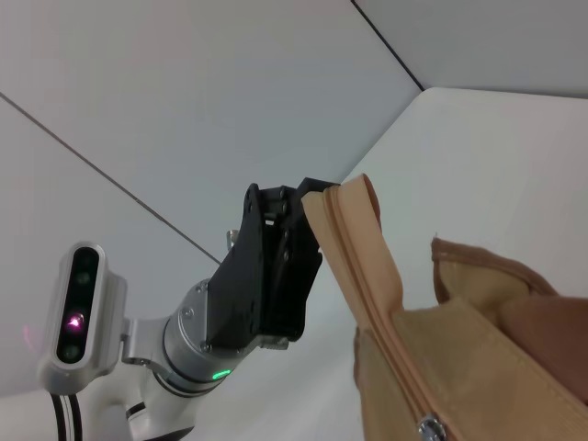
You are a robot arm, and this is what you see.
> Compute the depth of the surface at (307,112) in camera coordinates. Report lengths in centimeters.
80.9cm.
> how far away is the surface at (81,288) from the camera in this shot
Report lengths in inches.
10.9in.
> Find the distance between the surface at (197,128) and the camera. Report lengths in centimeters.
75.6cm.
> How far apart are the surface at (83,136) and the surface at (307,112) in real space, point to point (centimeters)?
30.6cm.
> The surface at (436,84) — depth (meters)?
0.813m.
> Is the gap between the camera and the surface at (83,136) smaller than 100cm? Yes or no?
Yes.
